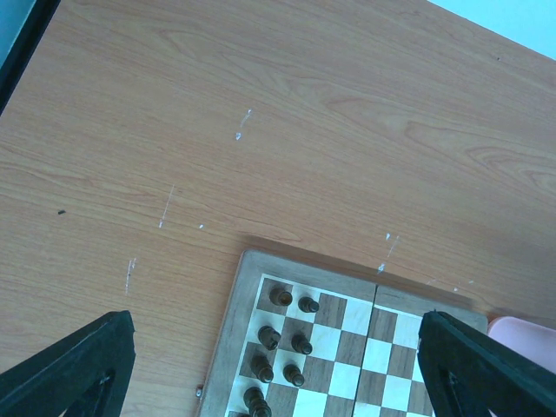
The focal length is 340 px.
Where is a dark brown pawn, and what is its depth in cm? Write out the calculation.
Location: (292, 373)
Endpoints: (287, 365), (299, 385)
Apparent size = √((299 - 287)² + (385 - 365)²) = 23 px
True size ≈ 2.1 cm
Distance = focal length · true size / apparent size = 340 · 2.1 / 23 = 31.0 cm
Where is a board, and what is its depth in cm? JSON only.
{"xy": [361, 373], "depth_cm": 33.5}
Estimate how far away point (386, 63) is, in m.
0.434
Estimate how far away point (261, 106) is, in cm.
38.7
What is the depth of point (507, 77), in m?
0.477
